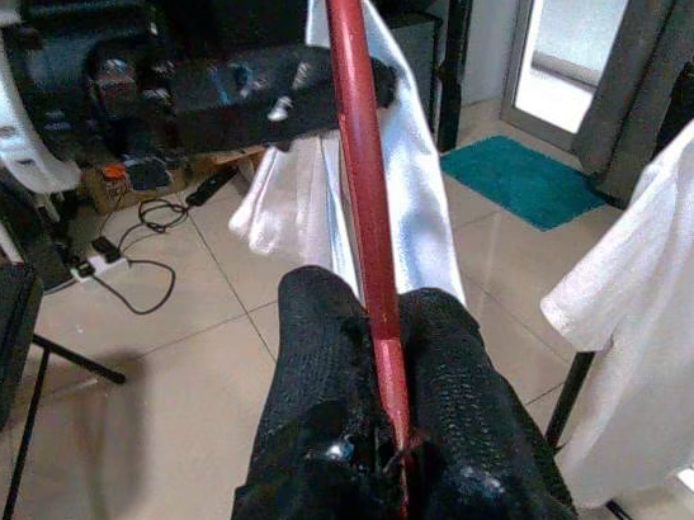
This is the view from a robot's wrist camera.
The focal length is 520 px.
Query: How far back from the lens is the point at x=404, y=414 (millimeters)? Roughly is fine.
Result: roughly 67 mm
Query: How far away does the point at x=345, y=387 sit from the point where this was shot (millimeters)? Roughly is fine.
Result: roughly 63 mm
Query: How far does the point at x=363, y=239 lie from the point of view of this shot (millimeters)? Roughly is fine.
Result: roughly 75 mm
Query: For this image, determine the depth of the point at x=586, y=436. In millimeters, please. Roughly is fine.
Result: roughly 624 mm
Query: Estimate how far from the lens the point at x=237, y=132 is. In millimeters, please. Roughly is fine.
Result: roughly 153 mm
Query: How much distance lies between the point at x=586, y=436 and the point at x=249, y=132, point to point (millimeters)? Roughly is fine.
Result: roughly 624 mm
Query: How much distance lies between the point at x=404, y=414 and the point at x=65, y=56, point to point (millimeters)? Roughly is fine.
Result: roughly 134 mm
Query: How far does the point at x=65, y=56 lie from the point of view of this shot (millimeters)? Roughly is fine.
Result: roughly 138 mm
